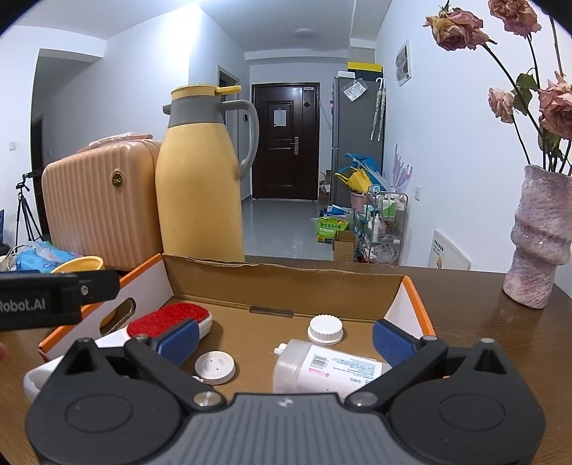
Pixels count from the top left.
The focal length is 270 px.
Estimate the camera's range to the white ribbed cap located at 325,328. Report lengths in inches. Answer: Roughly 11.3 in from the viewpoint.
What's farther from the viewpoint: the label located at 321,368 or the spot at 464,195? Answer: It would be the spot at 464,195.
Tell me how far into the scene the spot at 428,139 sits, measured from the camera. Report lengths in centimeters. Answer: About 133.1 cm from the camera.
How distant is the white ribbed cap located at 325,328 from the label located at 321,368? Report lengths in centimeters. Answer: About 11.8 cm apart.
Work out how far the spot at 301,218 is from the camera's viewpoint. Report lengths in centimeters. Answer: 365.6 cm or so.
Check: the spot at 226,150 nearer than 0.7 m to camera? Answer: yes
